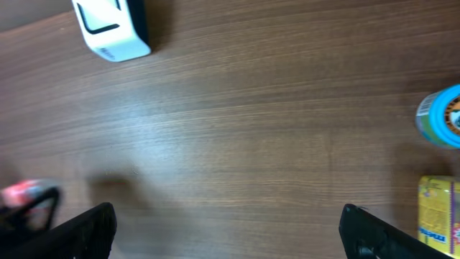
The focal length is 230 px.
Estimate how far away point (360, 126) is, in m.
0.309
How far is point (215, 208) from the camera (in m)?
0.359
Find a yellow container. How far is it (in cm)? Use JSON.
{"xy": [438, 187], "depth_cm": 24.4}
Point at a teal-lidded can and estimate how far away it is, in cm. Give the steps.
Location: (438, 111)
Edge pixels: (437, 92), (437, 144)
Span in pixels = 144 − 92 = 52 px
True span ≈ 6.1 cm
Distance from the camera = focal length × true span / span in pixels = 230 × 6.1 / 52 = 27.0 cm
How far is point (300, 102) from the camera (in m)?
0.331
